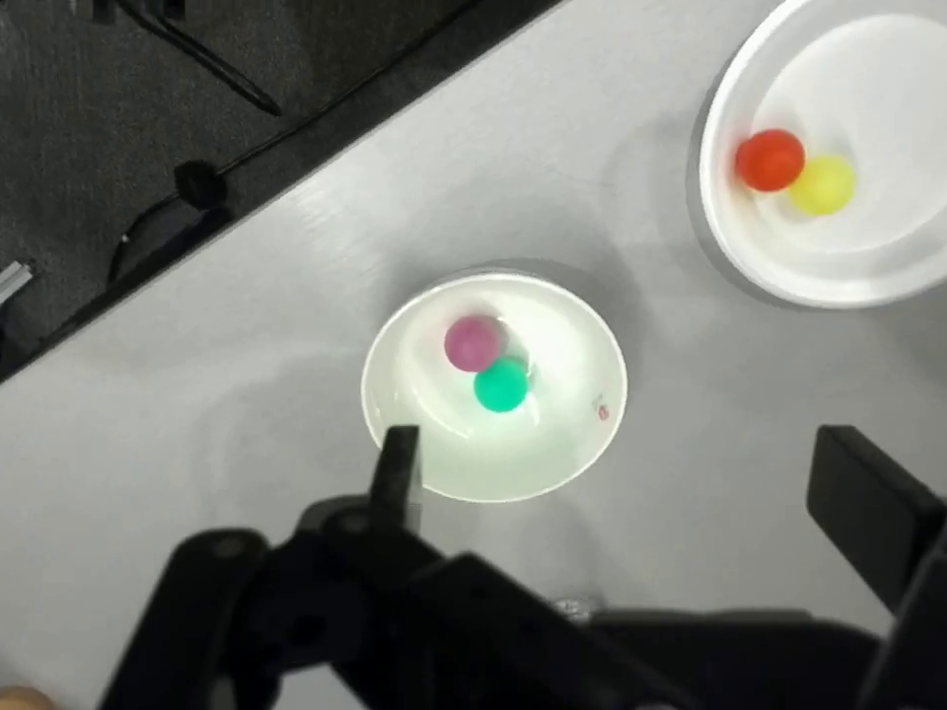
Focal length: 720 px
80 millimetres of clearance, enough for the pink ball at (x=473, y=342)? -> Yes.
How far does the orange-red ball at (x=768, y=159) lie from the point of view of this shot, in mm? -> 452
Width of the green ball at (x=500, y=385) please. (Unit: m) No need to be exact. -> 0.04
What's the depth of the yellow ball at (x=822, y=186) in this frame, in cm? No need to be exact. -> 47
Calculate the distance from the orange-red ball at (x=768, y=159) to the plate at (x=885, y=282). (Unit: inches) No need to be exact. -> 6
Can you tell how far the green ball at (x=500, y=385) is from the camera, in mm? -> 522
